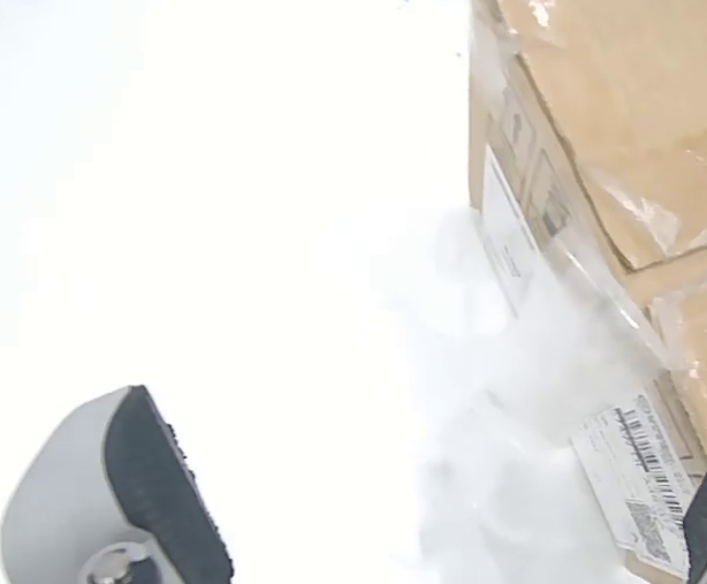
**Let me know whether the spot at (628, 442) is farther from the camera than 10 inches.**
nope

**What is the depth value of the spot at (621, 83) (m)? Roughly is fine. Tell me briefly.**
From where the picture was taken, the spot at (621, 83) is about 0.17 metres away.

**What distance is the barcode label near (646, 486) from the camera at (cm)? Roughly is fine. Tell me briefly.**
From the viewpoint of this photo, the barcode label near (646, 486) is 20 centimetres away.

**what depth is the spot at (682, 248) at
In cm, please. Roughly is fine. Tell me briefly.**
The distance from the camera to the spot at (682, 248) is 16 centimetres.

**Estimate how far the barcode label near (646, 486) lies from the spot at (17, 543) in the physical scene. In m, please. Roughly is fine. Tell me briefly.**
The straight-line distance between the spot at (17, 543) and the barcode label near (646, 486) is 0.21 metres.

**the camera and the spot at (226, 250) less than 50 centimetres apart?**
yep

